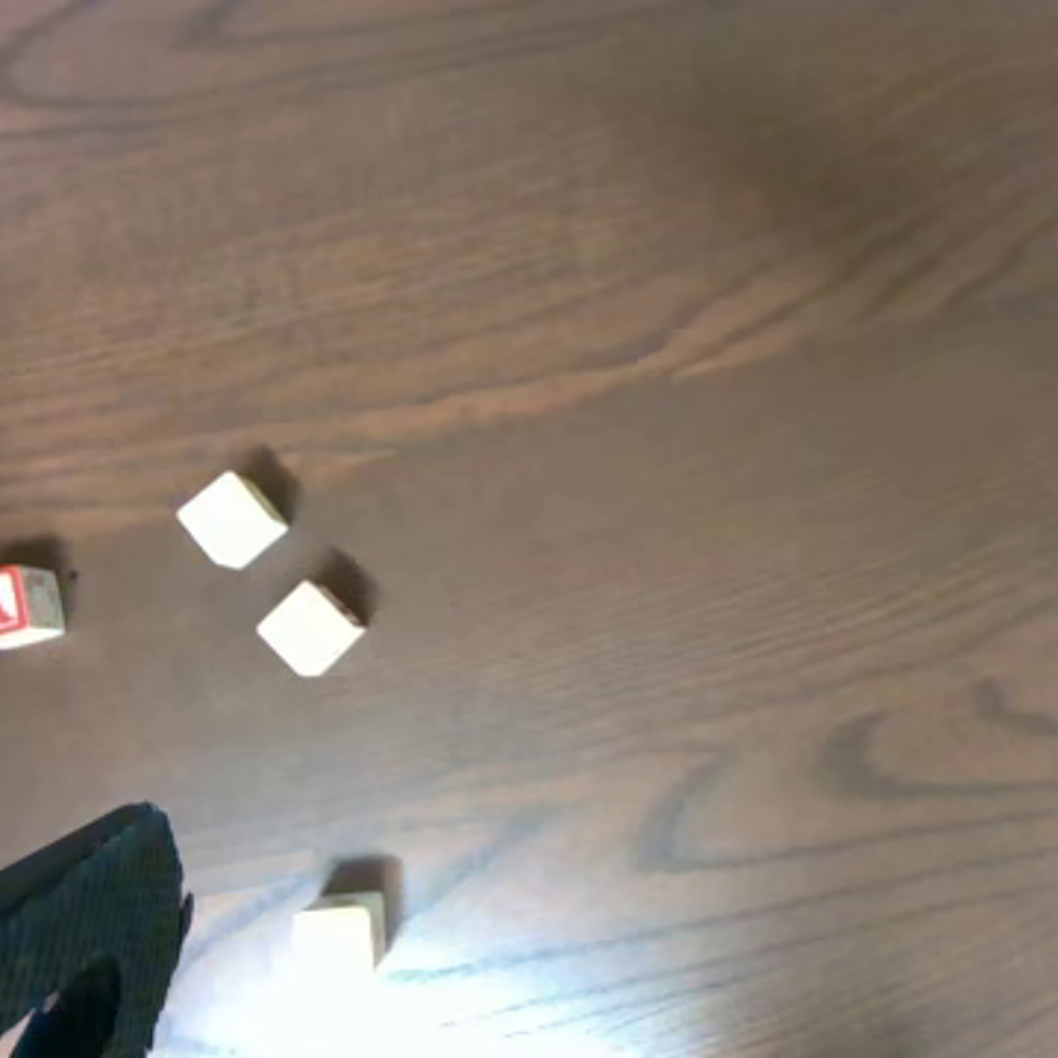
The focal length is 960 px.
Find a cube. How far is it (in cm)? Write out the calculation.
Location: (7, 601)
Edge pixels: (0, 568), (16, 649)
Span in pixels = sqrt((16 - 0)^2 + (649 - 568)^2) = 83 px
Actual span ≈ 3.7 cm
Distance = focal length * actual span / span in pixels = 960 * 3.7 / 83 = 42.8 cm
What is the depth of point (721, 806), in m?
0.44
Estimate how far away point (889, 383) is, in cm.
47.2
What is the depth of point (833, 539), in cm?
46.0
